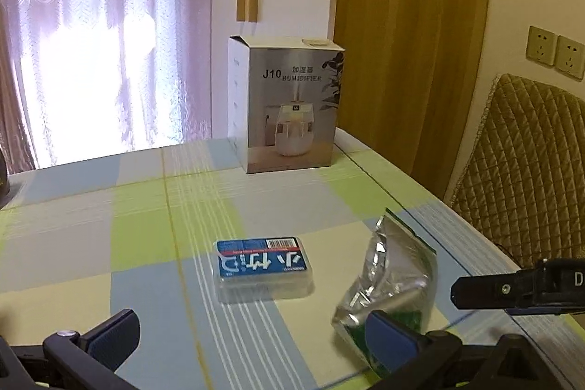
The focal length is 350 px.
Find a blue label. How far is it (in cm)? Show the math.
Position in the image: (240, 256)
Opposite edges: (218, 259), (302, 253)
Apparent size = √((302 − 218)² + (259 − 253)²) = 84 px
Real size ≈ 7.4 cm
Distance from the camera = focal length × real size ÷ apparent size = 350 × 7.4 ÷ 84 = 30.8 cm
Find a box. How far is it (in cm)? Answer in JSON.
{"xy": [284, 82], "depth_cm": 41.7}
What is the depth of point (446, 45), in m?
0.647
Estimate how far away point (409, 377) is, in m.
0.070
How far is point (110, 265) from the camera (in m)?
0.327
